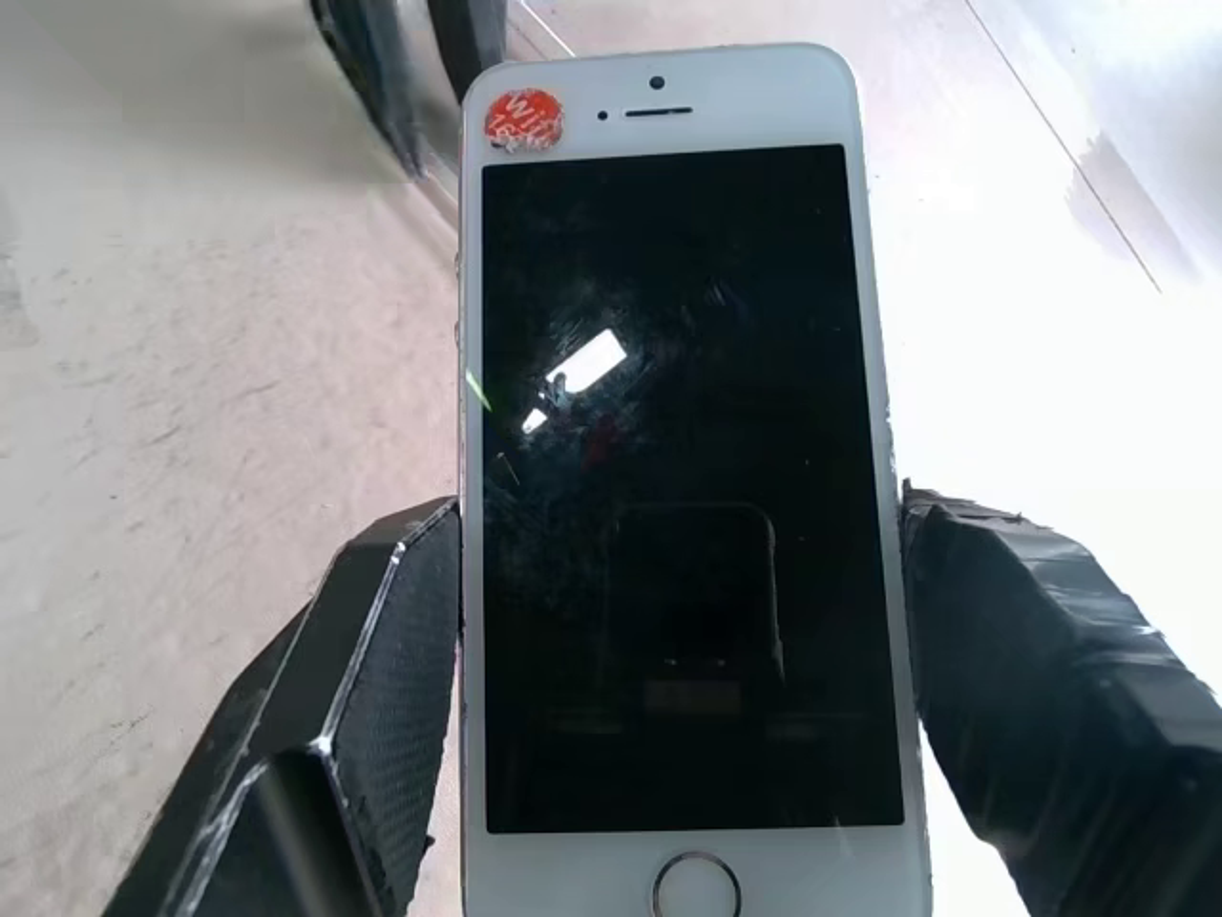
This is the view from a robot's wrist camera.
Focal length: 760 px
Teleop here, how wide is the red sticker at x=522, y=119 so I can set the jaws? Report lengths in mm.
around 12 mm
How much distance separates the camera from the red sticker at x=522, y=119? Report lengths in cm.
around 11.1 cm
